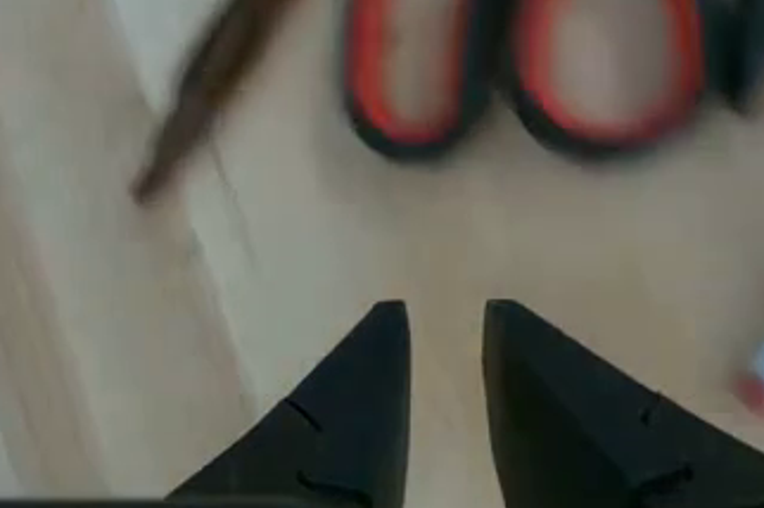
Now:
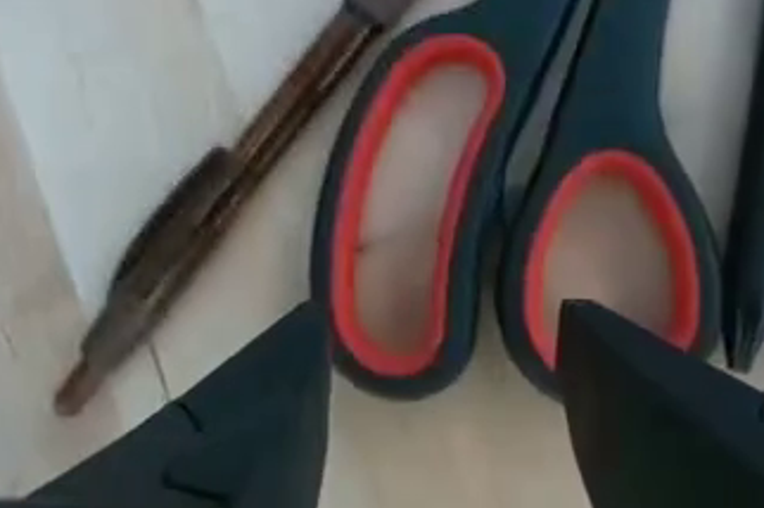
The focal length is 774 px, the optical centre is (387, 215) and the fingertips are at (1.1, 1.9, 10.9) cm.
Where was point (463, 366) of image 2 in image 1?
[478, 126]
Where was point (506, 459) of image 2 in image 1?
[520, 204]
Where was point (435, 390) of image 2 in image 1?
[454, 148]
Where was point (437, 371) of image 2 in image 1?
[456, 135]
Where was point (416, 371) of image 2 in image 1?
[438, 138]
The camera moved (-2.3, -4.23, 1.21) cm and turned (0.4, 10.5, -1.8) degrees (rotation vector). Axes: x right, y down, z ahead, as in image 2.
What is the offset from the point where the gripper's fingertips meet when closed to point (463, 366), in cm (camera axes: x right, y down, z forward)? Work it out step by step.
In image 1: (478, 126)
Lens distortion: small
Corrected for the turn = (478, 126) rotated by (-0.4, -10.5, 1.8) degrees = (338, 133)
Shift in y = 133 - 366 = -233 px
Pixels from centre = 133 - 215 = -82 px
Depth = (focal length · move down - pixels from centre · move ahead) / shift = (774 · (-4.23) - (-82) · 1.21) / (-233) = (-3274.02 - (-99.22)) / (-233) = -3174.8 / (-233) = 13.6 cm
Right of the camera = (x - centre x) · depth / focal length = (463 - 387) · 13.6 / 774 = 1.3 cm
Down from the camera = (y - centre y) · depth / focal length = (366 - 215) · 13.6 / 774 = 2.7 cm
From the fingertips = (right, down, depth) - fingertips = (1.3, 2.7, 13.6) - (1.1, 1.9, 10.9) = (0.2, 0.8, 2.7) cm
Between the fingers? no
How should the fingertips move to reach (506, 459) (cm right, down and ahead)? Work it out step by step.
In image 1: (520, 204)
Lens distortion: small
Corrected for the turn = (520, 204) rotated by (-0.4, -10.5, 1.8) degrees = (377, 211)
Shift in y = 211 - 459 = -248 px
Pixels from centre = 211 - 215 = -4 px
Depth = (focal length · move down - pixels from centre · move ahead) / shift = (774 · (-4.23) - (-4) · 1.21) / (-248) = (-3274.02 - (-4.84)) / (-248) = -3269.18 / (-248) = 13.2 cm
Right of the camera = (x - centre x) · depth / focal length = (506 - 387) · 13.2 / 774 = 2.0 cm
Down from the camera = (y - centre y) · depth / focal length = (459 - 215) · 13.2 / 774 = 4.2 cm
From the fingertips = (right, down, depth) - fingertips = (2.0, 4.2, 13.2) - (1.1, 1.9, 10.9) = (0.9, 2.3, 2.3) cm
Between the fingers? no
